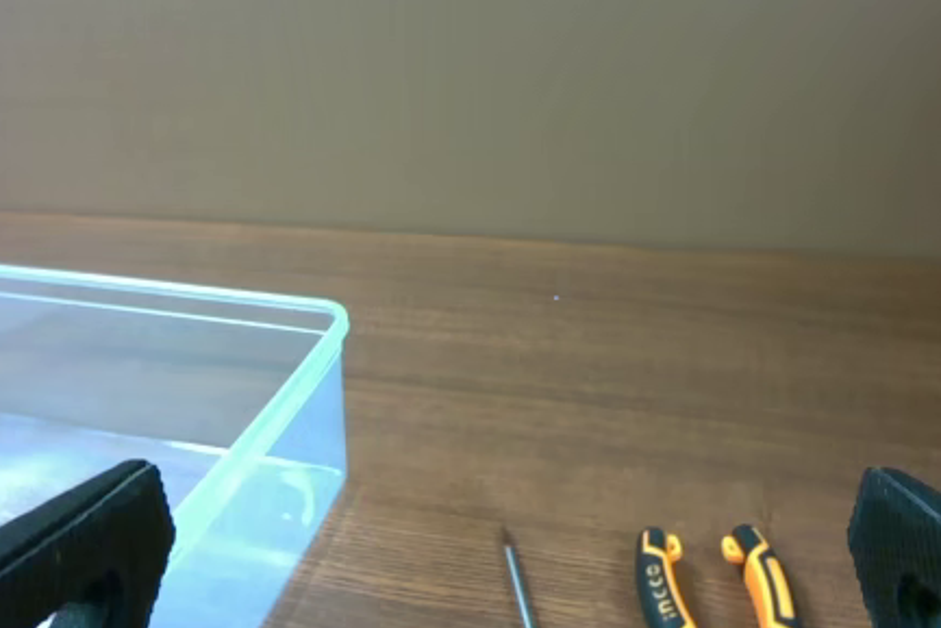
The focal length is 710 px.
If this image is rotated 90 degrees clockwise, would the pliers near (748, 555) end up below or above the gripper?
A: below
B: above
A: below

Does the part of the container near (20, 374) fall inside the right half of the frame?
A: no
B: yes
A: no

